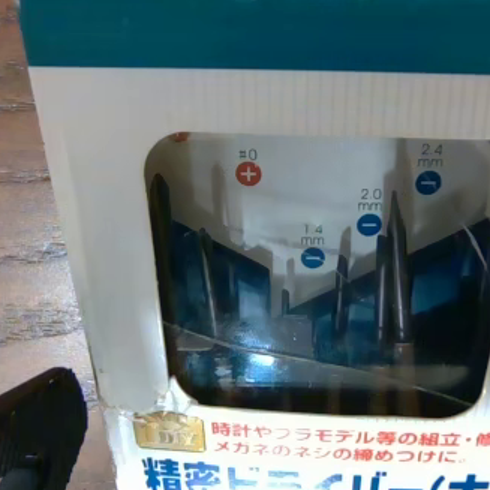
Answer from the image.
Identify whether the end effector should move up or down in the wrist image to point at the windowed screwdriver box seen at x=336, y=246. up
Determine the left-right offset of the windowed screwdriver box seen at x=336, y=246 from the fingertips. right by 0.6 cm
Let me know the depth of the windowed screwdriver box seen at x=336, y=246. 8.3 cm
